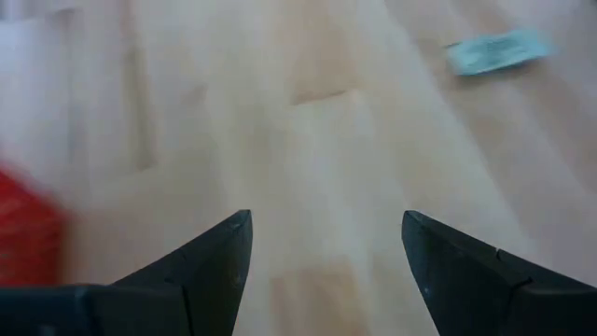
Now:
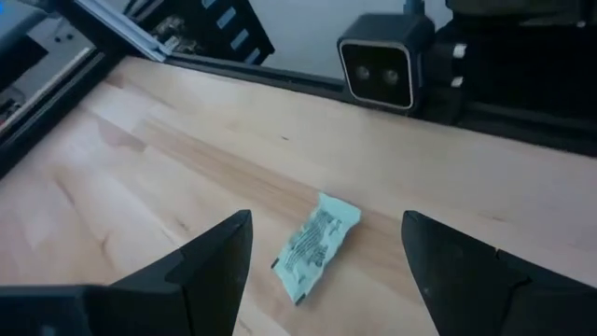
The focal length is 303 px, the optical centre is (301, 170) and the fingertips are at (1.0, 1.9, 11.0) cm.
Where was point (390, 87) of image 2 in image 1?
out of view
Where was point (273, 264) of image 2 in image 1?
[451, 45]
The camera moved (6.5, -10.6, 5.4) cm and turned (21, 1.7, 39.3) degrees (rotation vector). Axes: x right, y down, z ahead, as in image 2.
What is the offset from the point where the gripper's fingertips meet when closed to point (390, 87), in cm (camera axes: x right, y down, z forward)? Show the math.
Match in image 1: out of view, so can't triangulate
Depth by eye ≈ 17.4 cm
Right of the camera = (x − centre x) × depth ÷ focal length = (390 − 301) × 17.4 ÷ 303 = 5.1 cm
Down from the camera = (y − centre y) × depth ÷ focal length = (87 − 170) × 17.4 ÷ 303 = -4.8 cm
From the fingertips = (right, down, depth) − fingertips = (5.1, -4.8, 17.4) − (1.0, 1.9, 11.0) = (4.1, -6.7, 6.4) cm
Is that point where the fingertips would close? no
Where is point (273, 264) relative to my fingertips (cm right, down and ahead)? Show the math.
Match in image 1: (451, 45)
Lens distortion: small
With the camera's turn undone = (451, 45) rotated by (-21, -1.7, -39.3) degrees = (359, 102)
Disparity in y = 102 − 264 = -162 px
Pixels from centre = 102 − 170 = -68 px
Depth = (focal length × move down − pixels from centre × move ahead) ÷ disparity = (303 × (-10.6) − (-68) × 5.4) ÷ (-162) = (-3211.8 − (-367.2)) ÷ (-162) = -2844.6 ÷ (-162) = 17.6 cm
Right of the camera = (x − centre x) × depth ÷ focal length = (273 − 301) × 17.6 ÷ 303 = -1.6 cm
Down from the camera = (y − centre y) × depth ÷ focal length = (264 − 170) × 17.6 ÷ 303 = 5.5 cm
From the fingertips = (right, down, depth) − fingertips = (-1.6, 5.5, 17.6) − (1.0, 1.9, 11.0) = (-2.6, 3.6, 6.6) cm
Is that point where the fingertips would close? no
